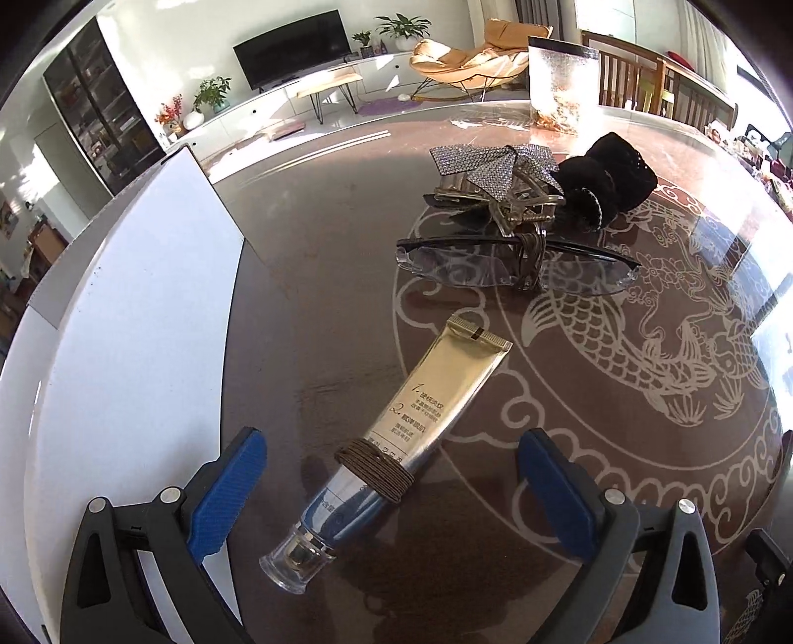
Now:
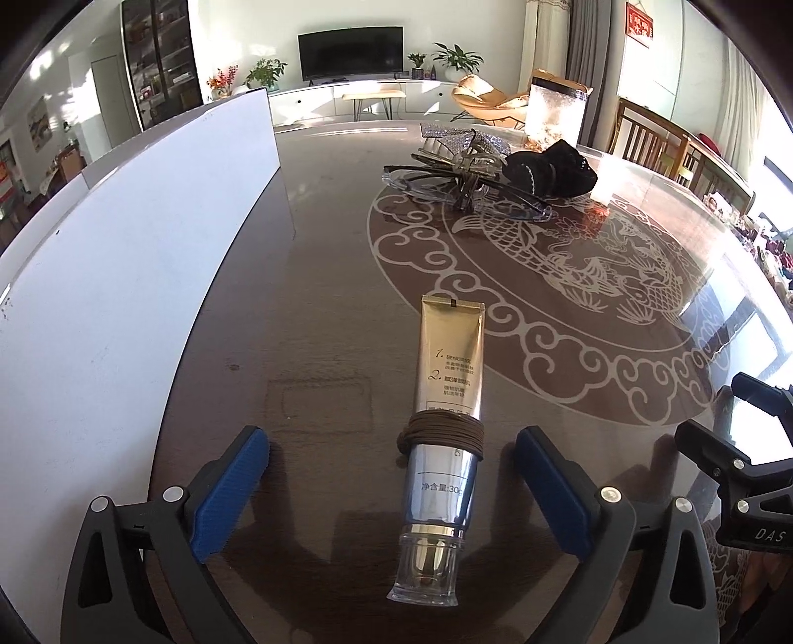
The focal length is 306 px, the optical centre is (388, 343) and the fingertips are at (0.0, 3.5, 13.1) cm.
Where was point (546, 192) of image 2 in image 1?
[610, 219]
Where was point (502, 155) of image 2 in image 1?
[549, 174]
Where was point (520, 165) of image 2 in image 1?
[579, 189]
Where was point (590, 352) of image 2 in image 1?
[689, 494]
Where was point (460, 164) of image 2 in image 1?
[509, 213]
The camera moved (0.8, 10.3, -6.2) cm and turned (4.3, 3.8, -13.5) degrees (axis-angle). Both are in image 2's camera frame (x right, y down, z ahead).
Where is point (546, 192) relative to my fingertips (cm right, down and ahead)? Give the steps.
Same point in image 1: (610, 219)
Lens distortion: too large to triangulate
Depth by eye ≈ 23.7 cm
Right of the camera ≈ 15.0 cm
Down from the camera ≈ -14.4 cm
Offset = (right, down, depth) - fingertips = (15.0, -14.4, 23.7) - (0.0, 3.5, 13.1) = (15.0, -17.9, 10.6) cm
Is that point where the fingertips would close? no
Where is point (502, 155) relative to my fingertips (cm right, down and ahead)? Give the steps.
Same point in image 1: (549, 174)
Lens distortion: too large to triangulate
Depth by eye ≈ 22.2 cm
Right of the camera ≈ 10.2 cm
Down from the camera ≈ -16.9 cm
Offset = (right, down, depth) - fingertips = (10.2, -16.9, 22.2) - (0.0, 3.5, 13.1) = (10.2, -20.4, 9.1) cm
Is that point where the fingertips would close? no
